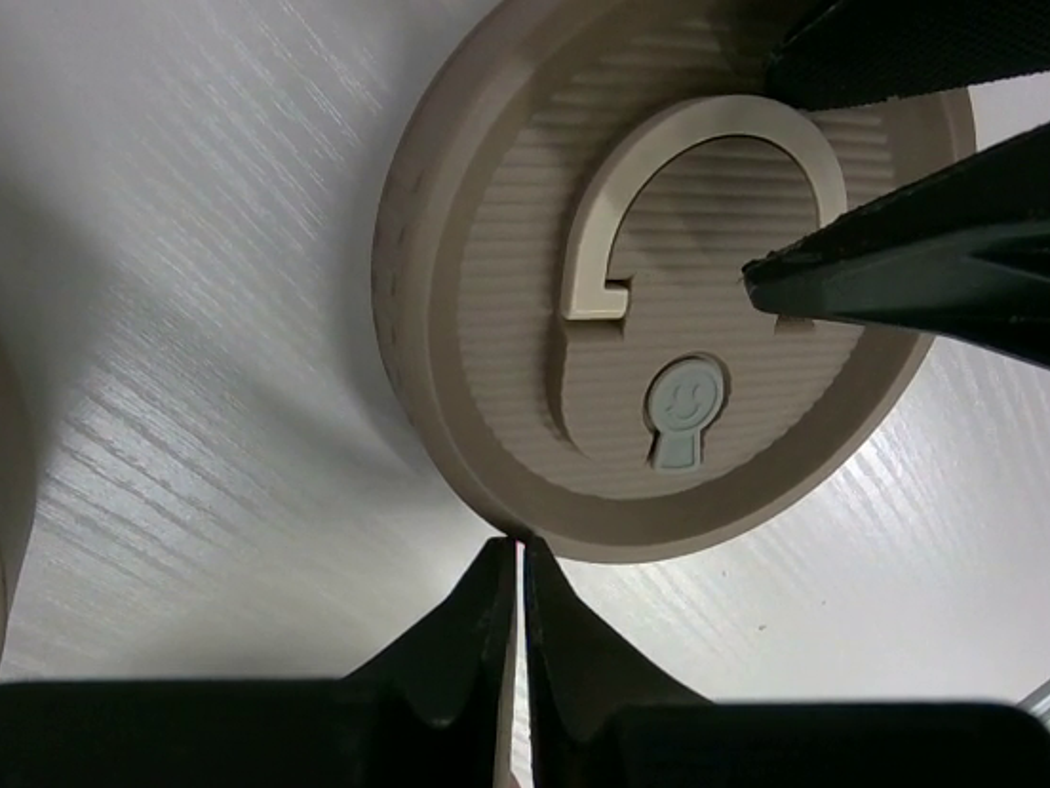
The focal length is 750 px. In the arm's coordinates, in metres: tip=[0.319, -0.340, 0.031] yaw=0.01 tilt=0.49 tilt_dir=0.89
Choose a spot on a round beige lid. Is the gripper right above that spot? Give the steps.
Round beige lid: pixel (596, 170)
Where the gripper would land: (492, 513)
Gap right in the image ~ 0.013 m
Gap up in the image ~ 0.072 m
Image right, in the arm's axes = (cos(yaw), sin(yaw)) = (cos(0.01), sin(0.01)) = (1.000, 0.010)
Image up, in the arm's axes = (-sin(yaw), cos(yaw)) = (-0.010, 1.000)
Move = gap right * image right + gap up * image up = 0.013 * (1.000, 0.010) + 0.072 * (-0.010, 1.000) = (0.012, 0.072) m
Goal = tip + move = (0.319, -0.340) + (0.012, 0.072) = (0.331, -0.268) m
Length of the move = sqrt(0.012**2 + 0.072**2) = 0.073 m
Lined up (within 0.02 m)? 0.073 >= 0.02, so no
